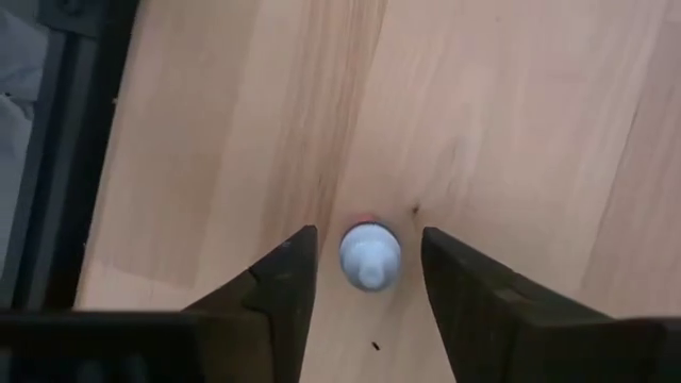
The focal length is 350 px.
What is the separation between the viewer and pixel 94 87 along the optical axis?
134 millimetres

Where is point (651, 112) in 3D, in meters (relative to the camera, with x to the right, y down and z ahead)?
(0.109, -0.027, 0.120)

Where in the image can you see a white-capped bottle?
(369, 255)

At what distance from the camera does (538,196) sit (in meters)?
0.12

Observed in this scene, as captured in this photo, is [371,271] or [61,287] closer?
[371,271]

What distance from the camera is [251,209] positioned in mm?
133

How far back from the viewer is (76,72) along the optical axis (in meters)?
0.13

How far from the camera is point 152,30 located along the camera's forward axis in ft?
0.44

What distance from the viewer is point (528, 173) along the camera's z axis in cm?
12.4

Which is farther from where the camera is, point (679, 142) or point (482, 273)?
point (679, 142)

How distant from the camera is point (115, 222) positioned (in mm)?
138

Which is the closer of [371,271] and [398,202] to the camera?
[371,271]

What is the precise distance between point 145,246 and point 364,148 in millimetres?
95

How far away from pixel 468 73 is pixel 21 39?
6.76 inches

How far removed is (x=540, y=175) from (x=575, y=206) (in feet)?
0.06

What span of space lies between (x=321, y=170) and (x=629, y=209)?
111 mm

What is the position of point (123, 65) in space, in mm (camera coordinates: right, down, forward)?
(-85, -49, 135)

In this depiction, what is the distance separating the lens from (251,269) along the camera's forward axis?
0.08 meters
